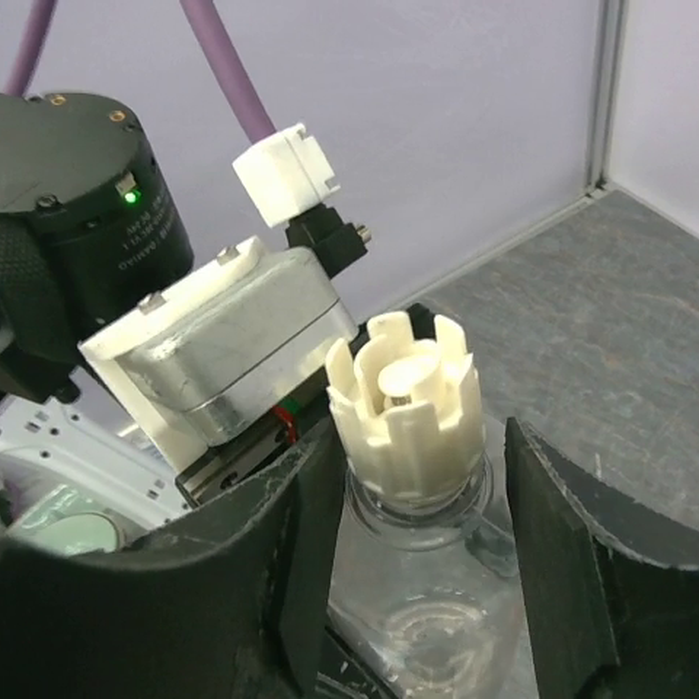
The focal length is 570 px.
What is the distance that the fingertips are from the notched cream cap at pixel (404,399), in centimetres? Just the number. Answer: 4.1
